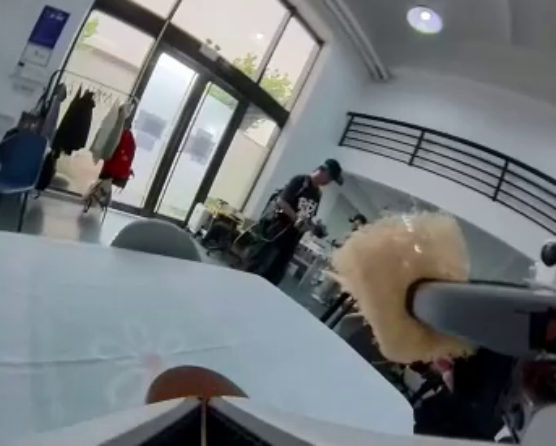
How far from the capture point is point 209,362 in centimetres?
29.8

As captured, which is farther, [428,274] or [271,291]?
[271,291]

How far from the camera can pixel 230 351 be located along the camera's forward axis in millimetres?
354

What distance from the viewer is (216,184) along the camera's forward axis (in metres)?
4.17

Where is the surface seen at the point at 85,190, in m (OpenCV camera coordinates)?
(-2.523, -0.564, 2.665)

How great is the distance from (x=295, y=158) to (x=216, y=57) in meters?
2.19

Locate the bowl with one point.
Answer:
(196, 385)

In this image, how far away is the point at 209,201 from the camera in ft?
13.32

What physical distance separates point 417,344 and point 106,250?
540 mm

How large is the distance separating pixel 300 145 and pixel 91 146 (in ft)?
11.65

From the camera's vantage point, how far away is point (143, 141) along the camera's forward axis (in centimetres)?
317.7

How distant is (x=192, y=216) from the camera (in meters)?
3.93

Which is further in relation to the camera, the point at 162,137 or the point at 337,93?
the point at 337,93

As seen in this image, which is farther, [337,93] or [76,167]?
[337,93]

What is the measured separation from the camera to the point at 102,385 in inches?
6.56

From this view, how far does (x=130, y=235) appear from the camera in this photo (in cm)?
52.2

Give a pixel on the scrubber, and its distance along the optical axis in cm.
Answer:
(397, 289), 14.2 cm

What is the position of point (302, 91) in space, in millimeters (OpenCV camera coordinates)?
(555, -2539, 4783)

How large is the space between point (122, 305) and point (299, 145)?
187.91 inches
